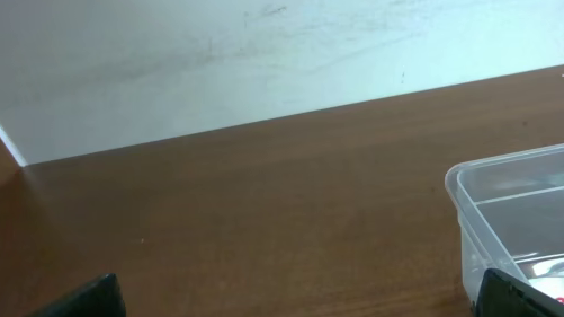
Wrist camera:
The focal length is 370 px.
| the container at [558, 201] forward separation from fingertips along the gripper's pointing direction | 17.4 cm. |
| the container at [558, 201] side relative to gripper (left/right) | Right. |
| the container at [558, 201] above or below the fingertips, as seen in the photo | Above. |
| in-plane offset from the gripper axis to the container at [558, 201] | Right 20.2 cm, down 8.3 cm. |
